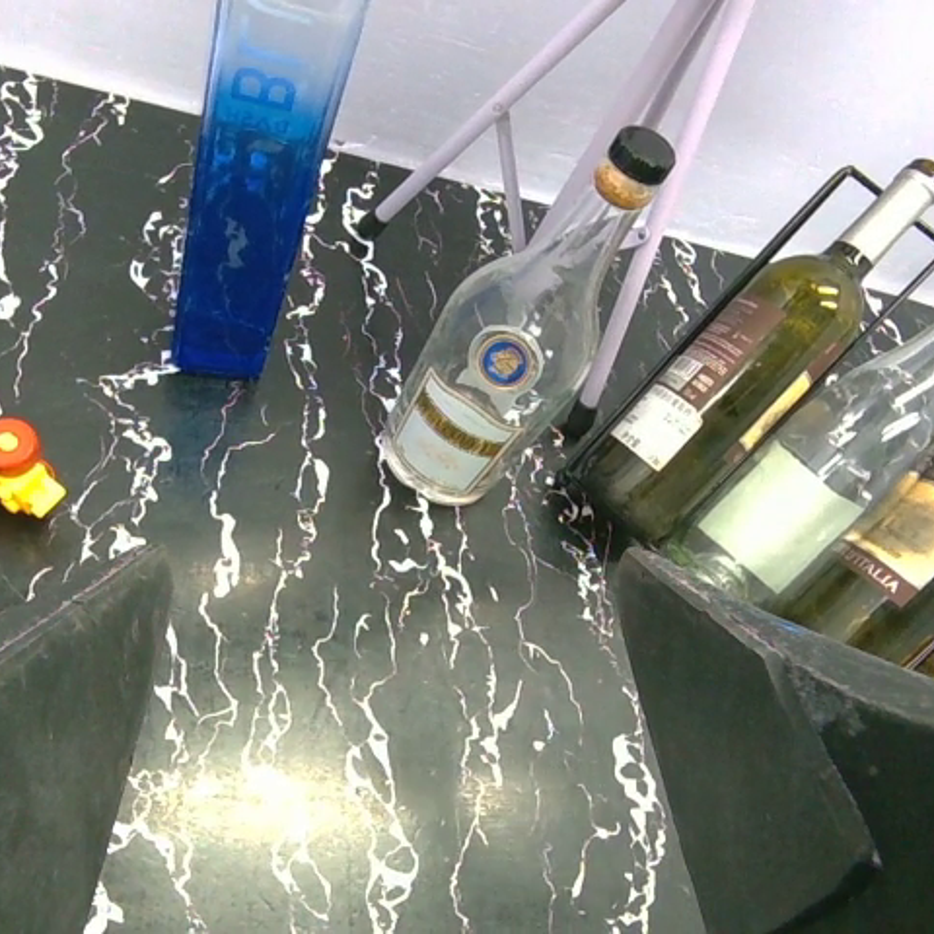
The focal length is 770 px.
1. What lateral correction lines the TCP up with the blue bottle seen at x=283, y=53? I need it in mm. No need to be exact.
left by 51 millimetres
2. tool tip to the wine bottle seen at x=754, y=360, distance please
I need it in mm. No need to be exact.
400 millimetres
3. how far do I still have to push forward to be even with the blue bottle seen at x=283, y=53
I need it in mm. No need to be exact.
266 millimetres
